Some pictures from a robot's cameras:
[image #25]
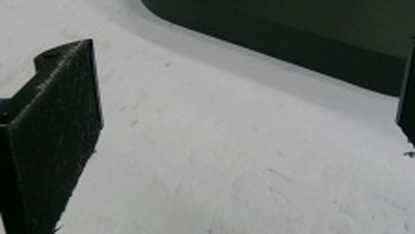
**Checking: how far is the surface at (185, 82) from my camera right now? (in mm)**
249

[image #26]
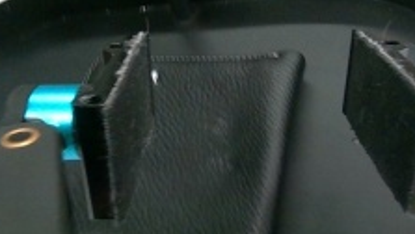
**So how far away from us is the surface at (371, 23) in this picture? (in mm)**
193

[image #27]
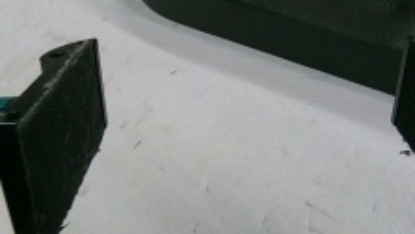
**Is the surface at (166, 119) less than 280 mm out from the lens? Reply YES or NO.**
YES

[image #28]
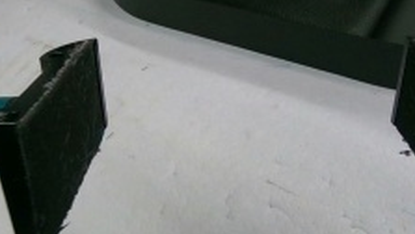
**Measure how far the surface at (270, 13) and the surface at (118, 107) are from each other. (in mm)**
99

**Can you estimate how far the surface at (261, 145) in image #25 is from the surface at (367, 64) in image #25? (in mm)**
73

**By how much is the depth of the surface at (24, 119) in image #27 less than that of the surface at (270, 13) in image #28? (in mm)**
151

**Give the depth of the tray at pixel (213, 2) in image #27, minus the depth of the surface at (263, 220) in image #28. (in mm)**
49

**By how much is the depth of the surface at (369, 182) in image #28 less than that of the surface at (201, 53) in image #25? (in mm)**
91

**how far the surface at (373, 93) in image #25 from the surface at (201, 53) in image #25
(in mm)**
109

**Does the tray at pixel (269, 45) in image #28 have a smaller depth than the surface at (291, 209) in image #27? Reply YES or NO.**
NO

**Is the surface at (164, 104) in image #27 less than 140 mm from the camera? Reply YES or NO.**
NO

